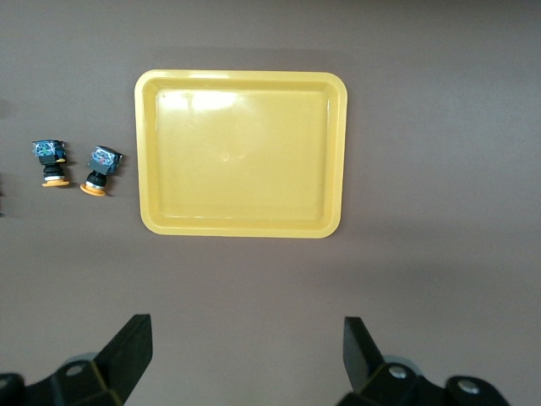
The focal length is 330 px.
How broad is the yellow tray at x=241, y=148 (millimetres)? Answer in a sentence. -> In reality, the yellow tray at x=241, y=148 is 335 mm wide.
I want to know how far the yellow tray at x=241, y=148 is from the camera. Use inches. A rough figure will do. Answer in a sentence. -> In camera coordinates, the yellow tray at x=241, y=148 has a depth of 22 in.
